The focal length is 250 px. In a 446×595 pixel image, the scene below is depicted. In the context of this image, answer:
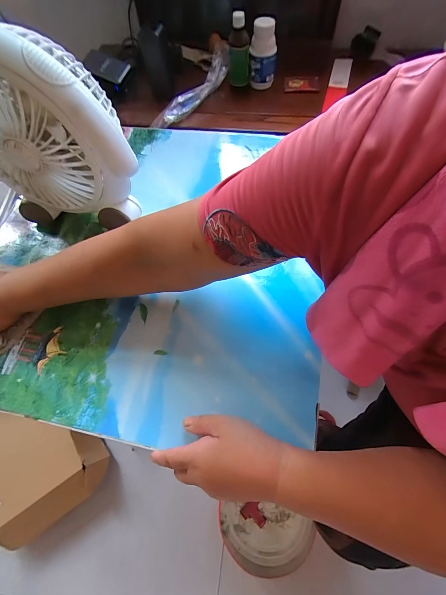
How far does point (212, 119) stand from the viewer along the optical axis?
0.699 m

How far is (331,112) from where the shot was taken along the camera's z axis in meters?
0.184

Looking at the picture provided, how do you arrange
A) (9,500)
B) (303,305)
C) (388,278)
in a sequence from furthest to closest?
1. (9,500)
2. (303,305)
3. (388,278)

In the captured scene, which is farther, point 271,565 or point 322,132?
point 271,565

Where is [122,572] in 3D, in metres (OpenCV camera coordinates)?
(-0.249, 0.690, 0.598)

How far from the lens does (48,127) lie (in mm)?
352

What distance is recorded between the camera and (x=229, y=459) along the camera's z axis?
248 mm

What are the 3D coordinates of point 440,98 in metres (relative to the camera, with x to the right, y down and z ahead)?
(0.121, -0.109, 0.142)

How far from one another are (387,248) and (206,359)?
25.8 cm

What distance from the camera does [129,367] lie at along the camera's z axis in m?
0.356

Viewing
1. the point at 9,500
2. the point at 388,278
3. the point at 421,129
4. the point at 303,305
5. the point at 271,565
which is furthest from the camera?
the point at 9,500

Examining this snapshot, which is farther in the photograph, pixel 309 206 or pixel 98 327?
pixel 98 327

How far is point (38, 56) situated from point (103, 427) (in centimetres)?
43.5

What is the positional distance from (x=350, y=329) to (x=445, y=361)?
8.7 cm

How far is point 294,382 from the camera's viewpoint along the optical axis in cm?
32.4

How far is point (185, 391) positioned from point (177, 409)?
0.078 feet

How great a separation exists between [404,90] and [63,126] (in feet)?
1.253

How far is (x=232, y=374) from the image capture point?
34.2 centimetres

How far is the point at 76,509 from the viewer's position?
2.055 ft

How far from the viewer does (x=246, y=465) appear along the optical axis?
9.48 inches

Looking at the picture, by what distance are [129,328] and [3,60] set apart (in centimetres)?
32.6

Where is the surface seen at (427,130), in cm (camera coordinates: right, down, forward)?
(11.6, -9.3, 14.4)

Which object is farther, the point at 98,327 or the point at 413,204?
the point at 98,327
